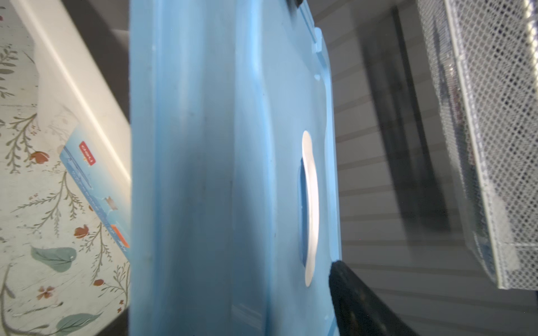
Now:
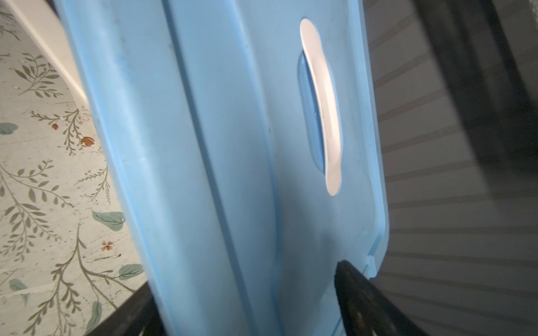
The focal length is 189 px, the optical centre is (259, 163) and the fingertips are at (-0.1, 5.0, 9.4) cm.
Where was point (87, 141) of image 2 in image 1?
[39, 157]
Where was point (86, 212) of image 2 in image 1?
[23, 248]
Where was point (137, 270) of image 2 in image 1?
[81, 322]
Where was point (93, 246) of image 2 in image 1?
[25, 294]
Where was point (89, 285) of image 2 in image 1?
out of view
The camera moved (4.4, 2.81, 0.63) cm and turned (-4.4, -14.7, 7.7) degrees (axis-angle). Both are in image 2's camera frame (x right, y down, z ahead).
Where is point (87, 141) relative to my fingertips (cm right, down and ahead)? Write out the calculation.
Match in image 1: (39, 157)
Lens distortion: small
Corrected for the turn = (39, 157) rotated by (4.4, 14.7, -7.7) degrees = (128, 166)
Disparity in x = 128 - 87 = 41 px
Pixels from centre = 128 - 259 = -131 px
Depth = (focal length * move right - pixels from centre * move ahead) / disparity = (189 * 4.4 - (-131) * 0.63) / 41 = (831.6 - (-82.53)) / 41 = 914.13 / 41 = 22.3 cm
Right of the camera = (x - centre x) * depth / focal length = (87 - 259) * 22.3 / 189 = -20.3 cm
Down from the camera = (y - centre y) * depth / focal length = (141 - 163) * 22.3 / 189 = -2.6 cm
From the fingertips = (right, down, depth) - fingertips = (-20.3, -2.6, 22.3) - (-0.1, 5.0, 9.4) = (-20.2, -7.6, 12.9) cm
Between the fingers? no
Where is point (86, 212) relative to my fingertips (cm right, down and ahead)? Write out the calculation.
Match in image 1: (23, 248)
Lens distortion: small
Corrected for the turn = (23, 248) rotated by (4.4, 14.7, -7.7) degrees = (132, 236)
Disparity in x = 132 - 86 = 46 px
Pixels from centre = 132 - 259 = -127 px
Depth = (focal length * move right - pixels from centre * move ahead) / disparity = (189 * 4.4 - (-127) * 0.63) / 46 = (831.6 - (-80.01)) / 46 = 911.61 / 46 = 19.8 cm
Right of the camera ~ -18.1 cm
Down from the camera ~ 4.8 cm
From the fingertips = (right, down, depth) - fingertips = (-18.1, 4.8, 19.8) - (-0.1, 5.0, 9.4) = (-18.0, -0.2, 10.4) cm
Between the fingers? no
